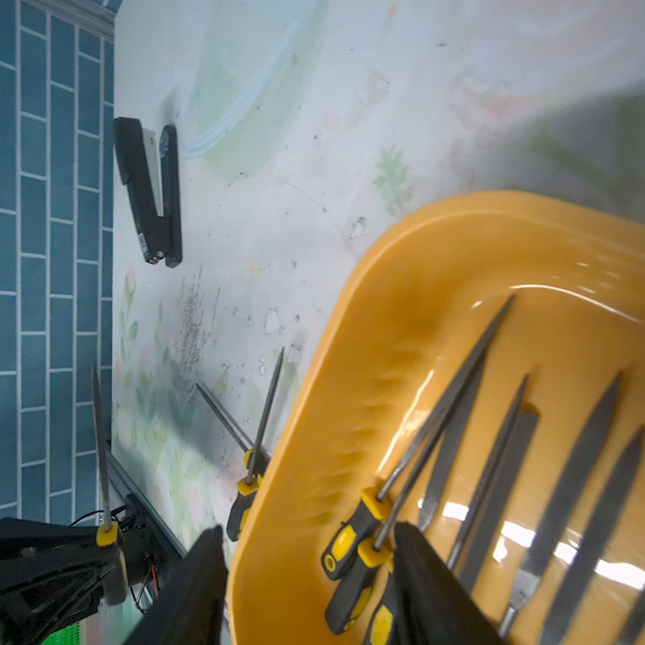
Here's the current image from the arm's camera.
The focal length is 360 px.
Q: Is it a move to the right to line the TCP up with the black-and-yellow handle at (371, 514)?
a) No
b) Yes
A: b
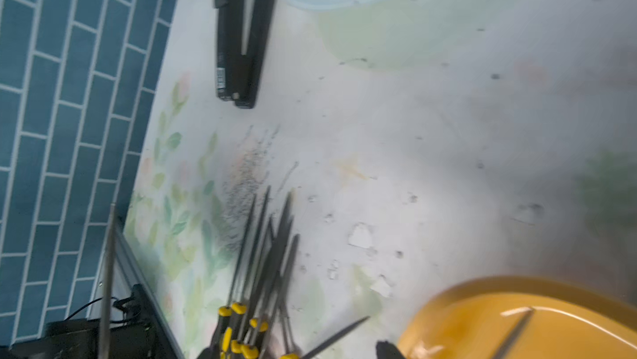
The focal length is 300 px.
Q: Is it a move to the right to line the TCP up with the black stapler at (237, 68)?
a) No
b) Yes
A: a
